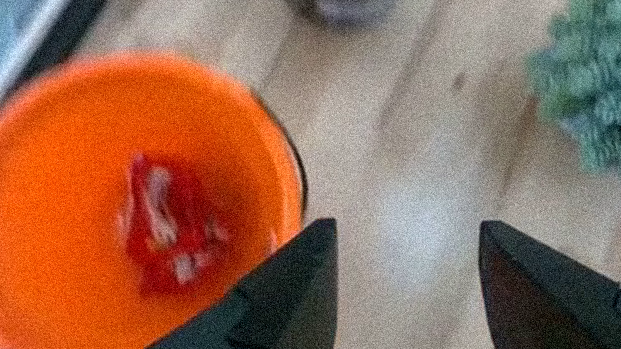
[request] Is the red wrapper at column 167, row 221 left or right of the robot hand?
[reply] Left
